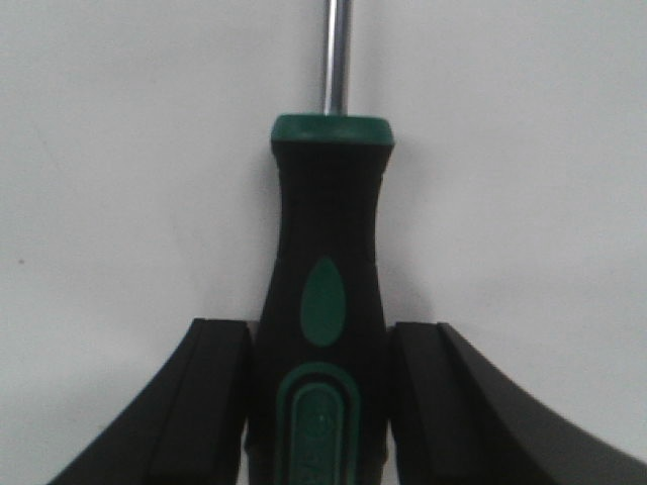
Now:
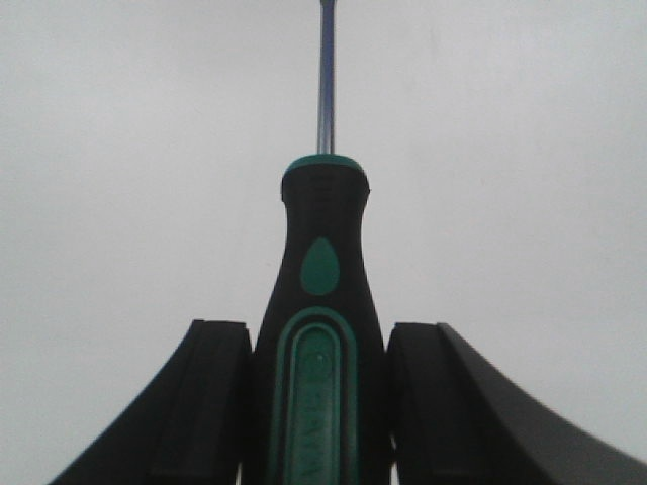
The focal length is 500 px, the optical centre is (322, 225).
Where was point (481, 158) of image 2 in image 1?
out of view
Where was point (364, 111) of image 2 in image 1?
out of view
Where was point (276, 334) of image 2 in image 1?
on the gripper
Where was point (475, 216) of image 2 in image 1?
[506, 58]
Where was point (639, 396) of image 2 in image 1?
out of view
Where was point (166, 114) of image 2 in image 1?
out of view
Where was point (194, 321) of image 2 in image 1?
on the gripper
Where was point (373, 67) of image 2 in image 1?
out of view
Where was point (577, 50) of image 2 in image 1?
out of view
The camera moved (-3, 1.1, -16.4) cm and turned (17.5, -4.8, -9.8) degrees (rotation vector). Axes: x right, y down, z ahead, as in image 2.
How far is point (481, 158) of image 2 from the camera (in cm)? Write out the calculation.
Match in image 1: out of view, so can't triangulate
Depth ≈ 28.9 cm
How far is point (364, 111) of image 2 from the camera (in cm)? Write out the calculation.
Match in image 1: out of view, so can't triangulate
Depth ≈ 29.6 cm
